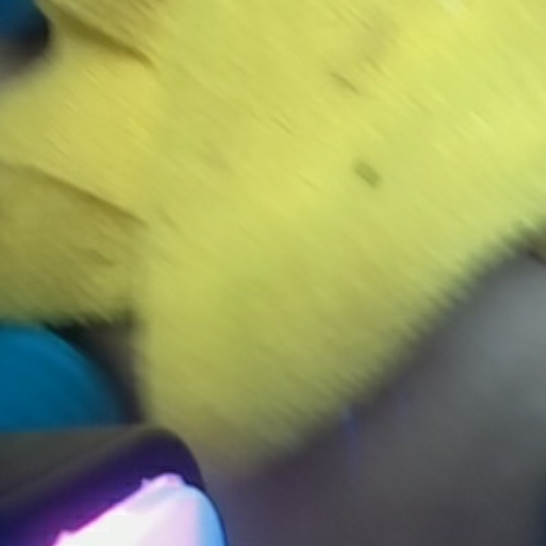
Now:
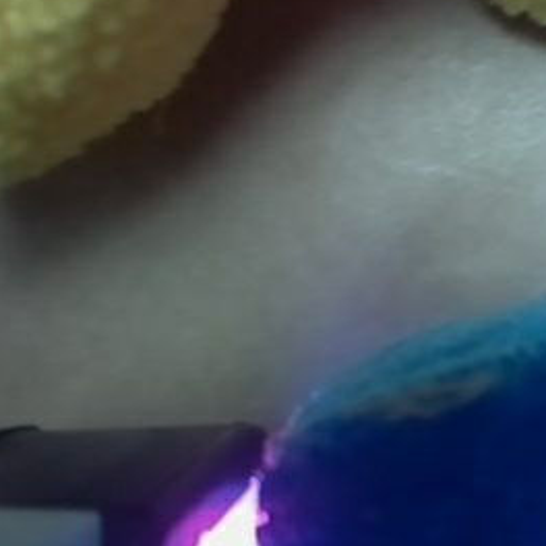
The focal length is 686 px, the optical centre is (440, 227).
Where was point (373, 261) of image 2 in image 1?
[488, 406]
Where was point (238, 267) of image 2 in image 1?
[409, 424]
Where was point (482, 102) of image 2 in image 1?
[537, 305]
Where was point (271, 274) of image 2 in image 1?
[430, 424]
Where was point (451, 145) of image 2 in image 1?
[523, 333]
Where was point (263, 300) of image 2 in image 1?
[427, 440]
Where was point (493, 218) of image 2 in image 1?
out of view
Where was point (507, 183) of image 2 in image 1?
out of view
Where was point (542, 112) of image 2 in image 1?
out of view
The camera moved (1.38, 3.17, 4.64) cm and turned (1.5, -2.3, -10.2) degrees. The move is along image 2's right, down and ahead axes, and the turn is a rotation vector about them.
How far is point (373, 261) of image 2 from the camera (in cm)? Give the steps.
Same point in image 1: (488, 406)
Lens distortion: small
With the camera's turn undone = (488, 406) rotated by (-1.5, 2.3, 10.2) degrees = (482, 434)
Parallax in y = 434 − 261 = 173 px
Pixels from centre = 434 − 227 = 207 px
Depth = (focal length × move down − pixels from centre × move ahead) ÷ parallax = (686 × 3.17 − 207 × 4.64) ÷ 173 = (2174.62 − 960.48) ÷ 173 = 1214.14 ÷ 173 = 7.0 cm
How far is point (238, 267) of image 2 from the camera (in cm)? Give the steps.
Same point in image 1: (409, 424)
Lens distortion: small
With the camera's turn undone = (409, 424) rotated by (-1.5, 2.3, 10.2) degrees = (400, 437)
Parallax in y = 437 − 267 = 170 px
Pixels from centre = 437 − 227 = 210 px
Depth = (focal length × move down − pixels from centre × move ahead) ÷ parallax = (686 × 3.17 − 210 × 4.64) ÷ 170 = (2174.62 − 974.4) ÷ 170 = 1200.22 ÷ 170 = 7.1 cm
